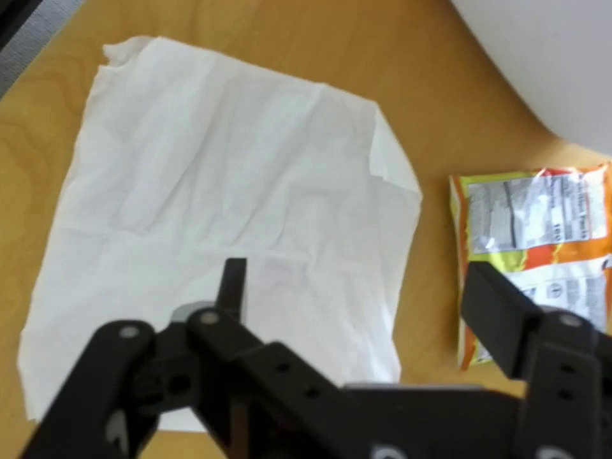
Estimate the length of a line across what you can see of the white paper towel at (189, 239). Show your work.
True size ~ 19.8 cm
Endpoints: (53, 223), (405, 265)
Size in pixels = sqrt((405 - 53)**2 + (265 - 223)**2) = 354 px
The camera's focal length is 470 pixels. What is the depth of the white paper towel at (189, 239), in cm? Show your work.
Depth = focal length * true size / size in pixels = 470 * 19.8 / 354 = 26.3 cm
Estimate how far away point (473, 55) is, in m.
0.286
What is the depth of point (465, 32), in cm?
28.4
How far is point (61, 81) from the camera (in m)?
0.233
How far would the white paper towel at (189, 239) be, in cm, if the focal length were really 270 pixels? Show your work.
Depth = focal length * true size / size in pixels = 270 * 19.8 / 354 = 15.1 cm
